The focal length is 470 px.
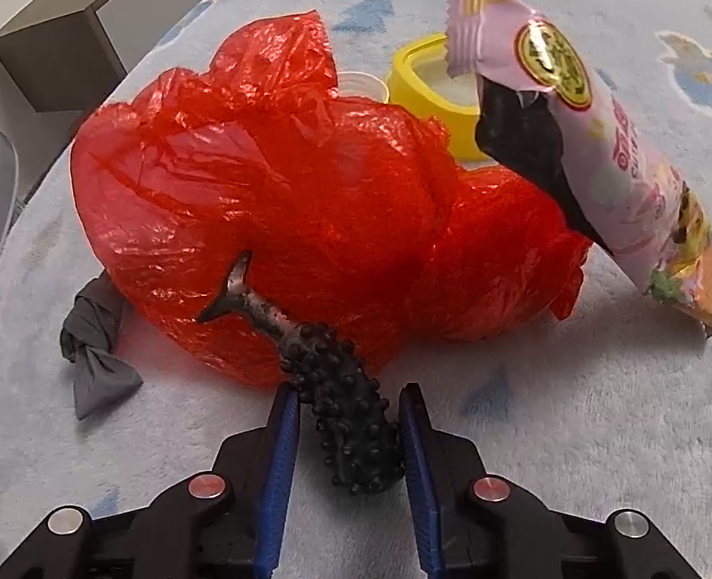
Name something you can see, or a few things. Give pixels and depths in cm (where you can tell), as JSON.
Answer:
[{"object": "yellow tub", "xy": [436, 81]}, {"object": "knotted grey rag", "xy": [96, 353], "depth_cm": 13.7}, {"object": "pink snack wrapper", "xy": [587, 134], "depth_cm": 7.4}, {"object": "crumpled red plastic bag", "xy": [315, 225], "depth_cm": 11.7}]

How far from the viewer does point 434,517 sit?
2.88 inches

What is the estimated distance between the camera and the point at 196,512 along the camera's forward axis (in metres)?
0.069

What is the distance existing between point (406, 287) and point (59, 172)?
0.662 feet

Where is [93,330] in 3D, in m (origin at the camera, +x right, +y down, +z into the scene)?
(-0.088, 0.014, 0.139)

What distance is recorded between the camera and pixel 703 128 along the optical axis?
17.2 cm

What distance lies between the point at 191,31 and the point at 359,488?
28.7cm

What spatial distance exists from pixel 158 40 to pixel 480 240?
76.0 centimetres

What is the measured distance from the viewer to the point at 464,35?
0.243ft

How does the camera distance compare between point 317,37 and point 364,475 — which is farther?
point 317,37

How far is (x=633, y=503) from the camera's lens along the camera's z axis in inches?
4.18

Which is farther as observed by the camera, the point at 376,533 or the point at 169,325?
the point at 169,325

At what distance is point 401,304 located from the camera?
122 mm

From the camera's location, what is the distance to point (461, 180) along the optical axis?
10.8 cm

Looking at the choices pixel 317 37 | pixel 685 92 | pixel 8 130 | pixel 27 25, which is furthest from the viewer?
pixel 8 130

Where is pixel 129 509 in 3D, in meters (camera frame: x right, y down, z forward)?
(-0.071, 0.069, 0.122)

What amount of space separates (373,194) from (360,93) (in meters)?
0.109

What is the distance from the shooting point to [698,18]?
225 millimetres
